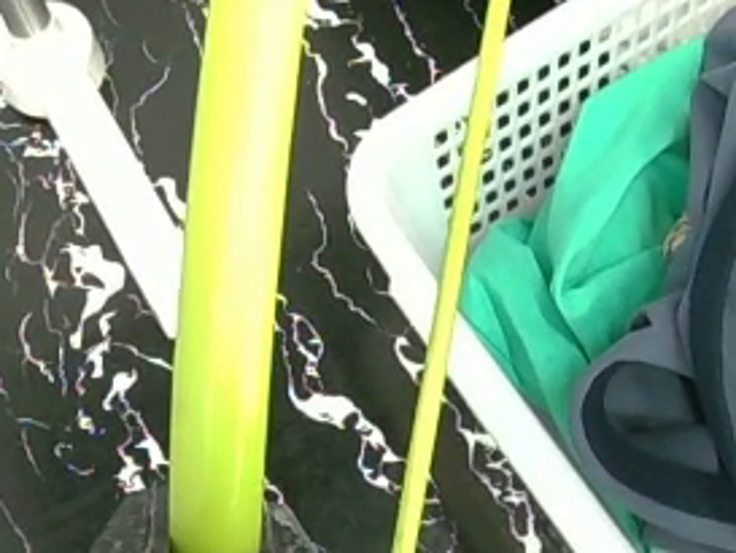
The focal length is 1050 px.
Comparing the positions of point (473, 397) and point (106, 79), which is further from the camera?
point (106, 79)

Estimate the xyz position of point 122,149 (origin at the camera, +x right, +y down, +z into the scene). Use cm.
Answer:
(-12.7, -6.5, 54.0)

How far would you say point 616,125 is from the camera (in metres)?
0.468

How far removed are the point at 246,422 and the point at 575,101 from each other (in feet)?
1.313

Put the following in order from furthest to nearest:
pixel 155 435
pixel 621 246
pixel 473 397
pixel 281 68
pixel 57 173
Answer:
pixel 57 173, pixel 155 435, pixel 621 246, pixel 473 397, pixel 281 68

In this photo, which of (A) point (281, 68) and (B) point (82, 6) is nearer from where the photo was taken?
(A) point (281, 68)

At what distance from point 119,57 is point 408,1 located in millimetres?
161

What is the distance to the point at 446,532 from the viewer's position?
0.478 m

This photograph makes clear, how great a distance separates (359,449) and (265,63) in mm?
394

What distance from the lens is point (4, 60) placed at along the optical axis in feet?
1.813

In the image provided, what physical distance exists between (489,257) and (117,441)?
0.196m

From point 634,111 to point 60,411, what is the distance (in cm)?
29.8

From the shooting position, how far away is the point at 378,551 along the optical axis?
1.558 ft

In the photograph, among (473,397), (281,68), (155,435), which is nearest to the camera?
(281,68)

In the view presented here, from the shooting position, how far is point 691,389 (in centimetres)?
41.9

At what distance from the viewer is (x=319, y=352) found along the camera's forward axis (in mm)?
514

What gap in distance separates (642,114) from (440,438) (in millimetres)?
166

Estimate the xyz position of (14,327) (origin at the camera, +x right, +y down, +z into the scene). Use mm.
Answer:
(-182, 26, 525)

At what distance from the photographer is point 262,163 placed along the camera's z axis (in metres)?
0.114

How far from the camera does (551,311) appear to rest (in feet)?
1.502

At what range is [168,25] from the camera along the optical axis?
0.593 metres

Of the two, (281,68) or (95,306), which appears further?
(95,306)

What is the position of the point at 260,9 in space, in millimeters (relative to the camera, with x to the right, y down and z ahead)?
(-12, -28, 115)
